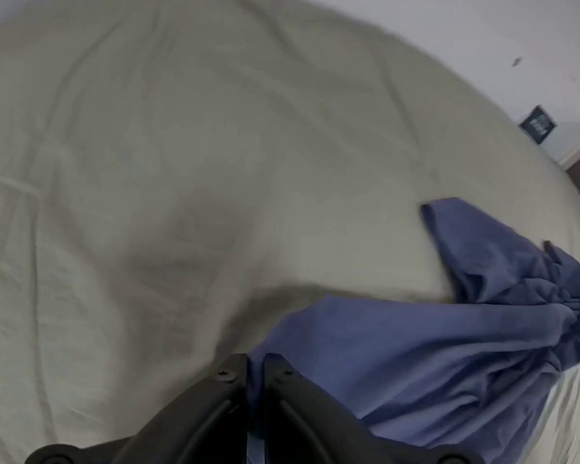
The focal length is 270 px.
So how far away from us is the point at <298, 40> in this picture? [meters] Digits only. 0.377
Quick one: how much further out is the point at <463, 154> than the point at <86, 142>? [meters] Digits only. 0.191
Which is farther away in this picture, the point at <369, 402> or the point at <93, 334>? point at <369, 402>
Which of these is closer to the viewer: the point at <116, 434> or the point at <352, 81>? point at <116, 434>
